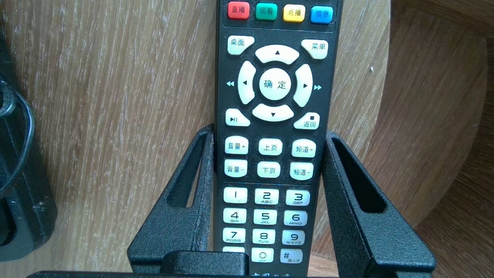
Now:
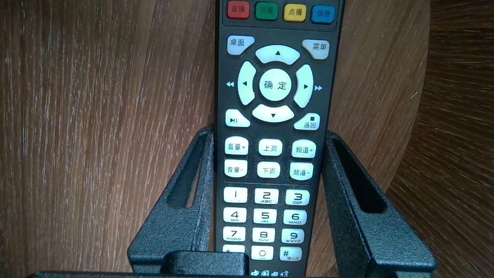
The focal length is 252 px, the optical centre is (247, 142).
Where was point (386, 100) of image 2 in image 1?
[466, 121]
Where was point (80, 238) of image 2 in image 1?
hidden
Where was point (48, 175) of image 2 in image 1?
hidden
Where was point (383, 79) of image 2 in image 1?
[465, 108]
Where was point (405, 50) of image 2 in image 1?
[482, 92]
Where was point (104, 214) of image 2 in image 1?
hidden
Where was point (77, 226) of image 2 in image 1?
hidden
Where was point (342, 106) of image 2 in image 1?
[438, 123]
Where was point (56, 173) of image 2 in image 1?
hidden
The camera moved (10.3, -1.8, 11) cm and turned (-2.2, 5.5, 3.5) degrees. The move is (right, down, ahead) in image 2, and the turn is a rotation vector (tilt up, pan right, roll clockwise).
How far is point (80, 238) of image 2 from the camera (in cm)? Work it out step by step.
Same point in image 1: hidden, so can't triangulate
Depth by eye ≈ 15.0 cm
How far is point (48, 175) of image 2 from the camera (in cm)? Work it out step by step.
Same point in image 1: hidden, so can't triangulate
Depth by eye ≈ 13.4 cm
